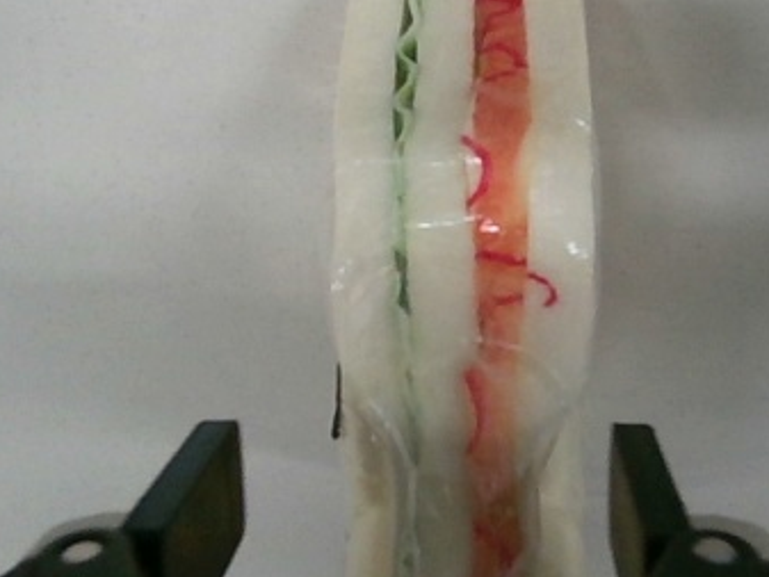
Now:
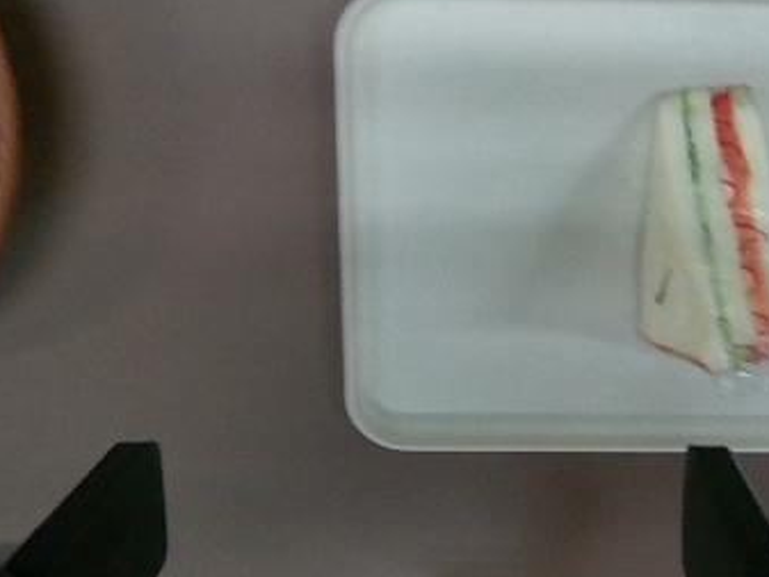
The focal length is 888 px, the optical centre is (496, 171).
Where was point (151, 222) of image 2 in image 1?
out of view
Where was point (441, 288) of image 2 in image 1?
out of view
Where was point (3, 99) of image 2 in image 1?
out of view
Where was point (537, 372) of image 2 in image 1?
hidden
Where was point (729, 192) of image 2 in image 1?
[474, 168]
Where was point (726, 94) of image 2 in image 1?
out of view
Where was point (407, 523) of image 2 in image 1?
out of view
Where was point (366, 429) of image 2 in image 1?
out of view
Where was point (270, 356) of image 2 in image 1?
out of view
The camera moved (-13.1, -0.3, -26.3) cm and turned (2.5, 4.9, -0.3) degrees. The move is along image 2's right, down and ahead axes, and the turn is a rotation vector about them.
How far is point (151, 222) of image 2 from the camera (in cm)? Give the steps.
In image 1: out of view, so can't triangulate
Depth by eye ≈ 47.8 cm
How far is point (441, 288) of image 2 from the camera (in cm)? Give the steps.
In image 1: out of view, so can't triangulate
Depth by eye ≈ 49.2 cm
